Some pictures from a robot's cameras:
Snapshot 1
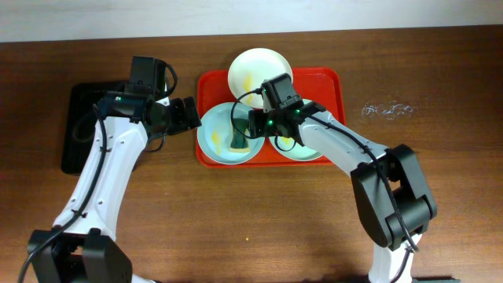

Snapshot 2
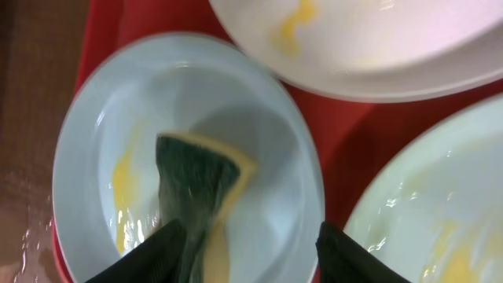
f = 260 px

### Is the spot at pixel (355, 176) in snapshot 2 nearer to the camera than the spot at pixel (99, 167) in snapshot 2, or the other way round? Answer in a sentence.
The spot at pixel (355, 176) in snapshot 2 is closer to the camera.

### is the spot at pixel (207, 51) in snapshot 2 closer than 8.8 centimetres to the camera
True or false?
False.

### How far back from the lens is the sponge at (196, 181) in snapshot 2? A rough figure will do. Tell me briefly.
Estimated at 13 centimetres.

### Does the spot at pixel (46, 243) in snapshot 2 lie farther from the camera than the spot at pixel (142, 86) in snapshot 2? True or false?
True.

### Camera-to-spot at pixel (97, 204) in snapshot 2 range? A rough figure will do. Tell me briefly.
I'd say 20 centimetres.

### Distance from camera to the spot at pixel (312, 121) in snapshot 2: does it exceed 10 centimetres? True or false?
True.

